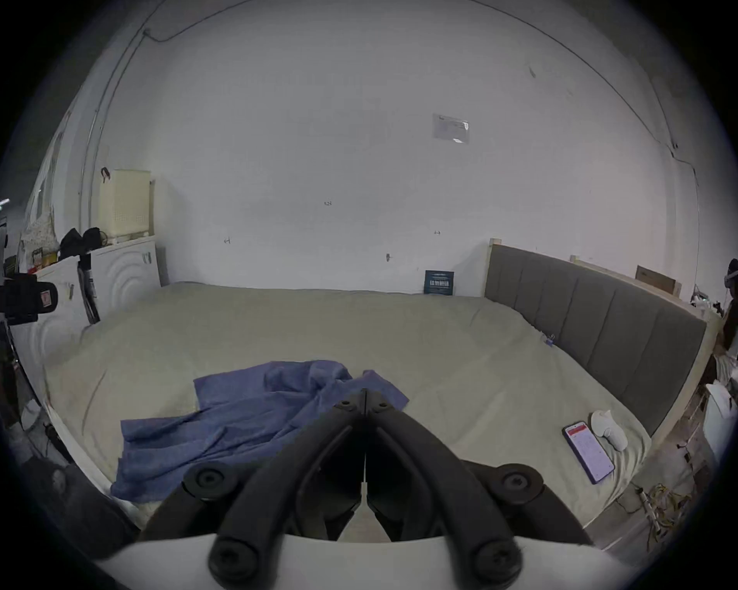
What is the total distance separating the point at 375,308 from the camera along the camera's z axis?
3.067 ft

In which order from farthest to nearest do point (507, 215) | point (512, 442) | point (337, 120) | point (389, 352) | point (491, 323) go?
point (507, 215)
point (337, 120)
point (491, 323)
point (389, 352)
point (512, 442)

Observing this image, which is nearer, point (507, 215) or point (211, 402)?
point (211, 402)

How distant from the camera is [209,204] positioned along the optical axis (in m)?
1.069

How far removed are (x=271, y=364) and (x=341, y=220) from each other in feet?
2.847

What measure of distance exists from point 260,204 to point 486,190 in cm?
131.0

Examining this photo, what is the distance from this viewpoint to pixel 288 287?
1232mm

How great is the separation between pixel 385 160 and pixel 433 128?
348 millimetres

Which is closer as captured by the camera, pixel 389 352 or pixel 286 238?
pixel 389 352

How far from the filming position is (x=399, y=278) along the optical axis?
1235 mm

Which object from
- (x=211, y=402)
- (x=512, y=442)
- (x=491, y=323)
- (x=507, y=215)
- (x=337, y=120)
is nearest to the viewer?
(x=512, y=442)

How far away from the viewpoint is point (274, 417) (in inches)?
13.18

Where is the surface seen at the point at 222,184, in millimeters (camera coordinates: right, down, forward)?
(-890, -675, 1036)

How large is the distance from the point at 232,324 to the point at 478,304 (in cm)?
106.9

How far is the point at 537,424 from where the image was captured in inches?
12.49

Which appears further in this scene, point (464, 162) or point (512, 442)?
point (464, 162)

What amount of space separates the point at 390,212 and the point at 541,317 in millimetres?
883

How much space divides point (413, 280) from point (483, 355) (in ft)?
2.369

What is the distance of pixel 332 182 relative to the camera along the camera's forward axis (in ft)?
3.509

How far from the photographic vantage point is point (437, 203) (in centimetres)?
111.0

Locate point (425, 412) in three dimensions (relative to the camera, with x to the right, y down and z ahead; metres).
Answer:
(0.113, 0.236, 0.394)

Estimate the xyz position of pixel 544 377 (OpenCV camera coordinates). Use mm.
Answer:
(470, 221, 439)

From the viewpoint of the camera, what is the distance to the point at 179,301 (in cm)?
85.0
